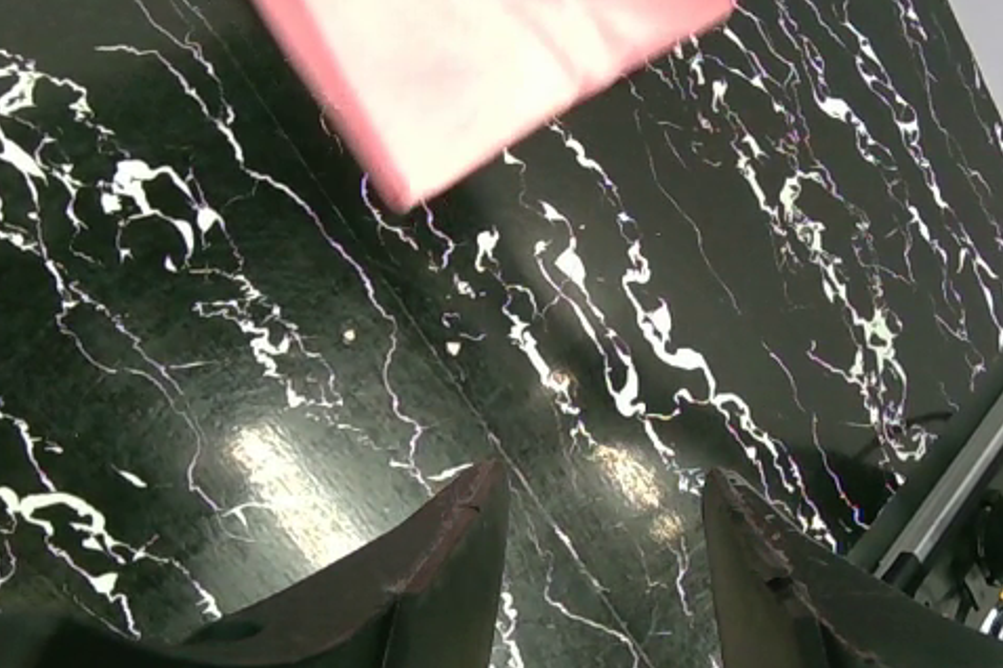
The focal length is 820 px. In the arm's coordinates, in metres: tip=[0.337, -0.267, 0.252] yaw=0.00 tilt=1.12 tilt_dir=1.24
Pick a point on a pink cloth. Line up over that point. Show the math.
Pink cloth: pixel (451, 5)
Where the gripper would land: (299, 494)
Offset right in the image ~ 0.041 m
Offset up in the image ~ 0.218 m
Image right, in the arm's axes = (cos(yaw), sin(yaw)) = (cos(0.00), sin(0.00)) = (1.000, 0.000)
Image up, in the arm's axes = (-sin(yaw), cos(yaw)) = (0.000, 1.000)
Move = offset right * image right + offset up * image up = 0.041 * (1.000, 0.000) + 0.218 * (0.000, 1.000) = (0.041, 0.218) m
Goal = tip + move = (0.337, -0.267) + (0.041, 0.218) = (0.378, -0.049) m
Distance to move = sqrt(0.041**2 + 0.218**2) = 0.222 m
Lined up to begin with (within 0.02 m)? 0.222 >= 0.02, so no
